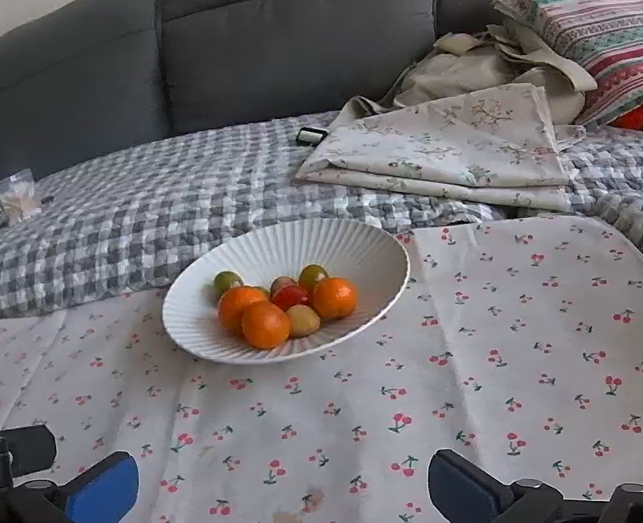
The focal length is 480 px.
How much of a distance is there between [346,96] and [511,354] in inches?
27.16

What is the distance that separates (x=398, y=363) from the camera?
1.163 ft

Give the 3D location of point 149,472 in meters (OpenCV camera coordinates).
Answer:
(-0.120, 0.145, 0.297)

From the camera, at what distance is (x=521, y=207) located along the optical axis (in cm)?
49.4

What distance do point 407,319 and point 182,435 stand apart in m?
0.203

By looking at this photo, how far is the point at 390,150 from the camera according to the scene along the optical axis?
578 millimetres

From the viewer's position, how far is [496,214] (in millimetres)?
494

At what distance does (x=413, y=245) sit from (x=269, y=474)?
10.33 inches

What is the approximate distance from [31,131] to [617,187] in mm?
1151

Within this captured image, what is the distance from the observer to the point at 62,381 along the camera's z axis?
406 mm

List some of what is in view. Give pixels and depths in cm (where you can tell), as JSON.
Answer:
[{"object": "white ribbed plate", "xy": [347, 246], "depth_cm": 46.6}, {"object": "cherry-print cloth", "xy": [541, 346], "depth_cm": 33.5}, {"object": "red cherry tomato", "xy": [289, 296]}]

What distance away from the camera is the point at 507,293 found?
397mm

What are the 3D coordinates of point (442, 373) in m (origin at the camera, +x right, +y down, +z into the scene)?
(0.089, 0.079, 0.336)

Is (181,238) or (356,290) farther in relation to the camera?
(181,238)

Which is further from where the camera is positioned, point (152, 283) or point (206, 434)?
point (152, 283)

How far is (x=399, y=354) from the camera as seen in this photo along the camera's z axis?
364 millimetres

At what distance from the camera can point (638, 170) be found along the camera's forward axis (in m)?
0.498

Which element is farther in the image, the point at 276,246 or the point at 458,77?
the point at 458,77
